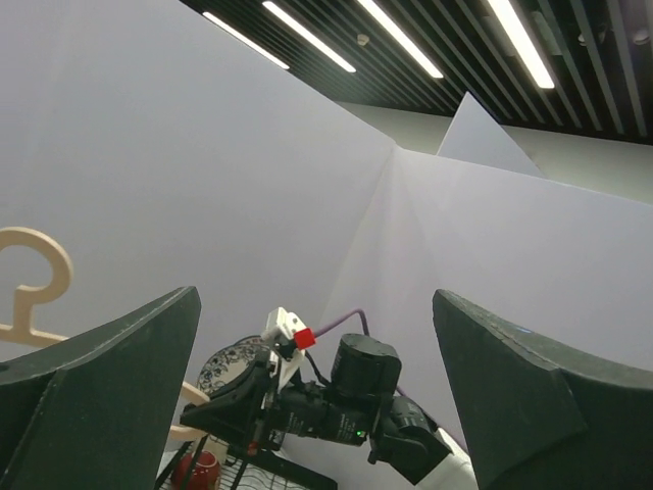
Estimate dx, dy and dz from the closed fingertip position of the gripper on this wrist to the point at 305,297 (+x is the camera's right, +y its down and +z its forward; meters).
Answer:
(-0.036, 0.123, 1.007)

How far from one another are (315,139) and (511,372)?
95.7cm

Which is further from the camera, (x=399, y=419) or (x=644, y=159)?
(x=644, y=159)

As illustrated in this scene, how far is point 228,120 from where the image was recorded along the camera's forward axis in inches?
33.28

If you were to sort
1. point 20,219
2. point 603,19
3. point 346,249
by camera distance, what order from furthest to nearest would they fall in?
point 603,19
point 346,249
point 20,219

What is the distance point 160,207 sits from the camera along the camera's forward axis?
82.0 centimetres

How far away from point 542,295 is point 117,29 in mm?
930

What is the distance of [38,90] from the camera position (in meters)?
0.634

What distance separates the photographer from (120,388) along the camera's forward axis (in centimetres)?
9.2

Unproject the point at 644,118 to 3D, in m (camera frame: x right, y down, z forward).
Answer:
(2.269, -0.903, 2.753)

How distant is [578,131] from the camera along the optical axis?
3.314 m

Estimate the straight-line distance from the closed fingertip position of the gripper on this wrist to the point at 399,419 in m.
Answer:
0.350

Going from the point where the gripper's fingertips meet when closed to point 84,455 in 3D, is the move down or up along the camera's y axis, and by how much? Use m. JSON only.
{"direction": "down", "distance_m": 0.023}

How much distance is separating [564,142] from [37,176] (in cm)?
384.6

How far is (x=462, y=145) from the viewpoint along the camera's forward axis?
1.395 m

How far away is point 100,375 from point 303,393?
0.384m

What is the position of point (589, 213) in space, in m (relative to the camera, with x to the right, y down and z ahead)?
(0.525, -0.067, 0.767)

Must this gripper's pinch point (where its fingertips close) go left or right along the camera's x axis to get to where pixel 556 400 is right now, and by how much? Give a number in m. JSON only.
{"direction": "right", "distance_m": 0.045}

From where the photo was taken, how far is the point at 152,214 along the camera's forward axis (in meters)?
0.813

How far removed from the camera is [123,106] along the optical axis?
0.717m

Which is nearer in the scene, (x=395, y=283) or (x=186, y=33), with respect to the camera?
(x=186, y=33)

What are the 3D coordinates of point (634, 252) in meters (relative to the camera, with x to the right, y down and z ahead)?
(0.568, 0.007, 0.711)

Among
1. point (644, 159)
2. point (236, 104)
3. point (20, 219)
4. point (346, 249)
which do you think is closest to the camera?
point (20, 219)

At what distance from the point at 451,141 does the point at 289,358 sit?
3.814 ft

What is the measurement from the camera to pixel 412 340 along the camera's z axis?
992mm

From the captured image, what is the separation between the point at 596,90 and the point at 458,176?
254.3 cm

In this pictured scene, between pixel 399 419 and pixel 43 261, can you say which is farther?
pixel 43 261
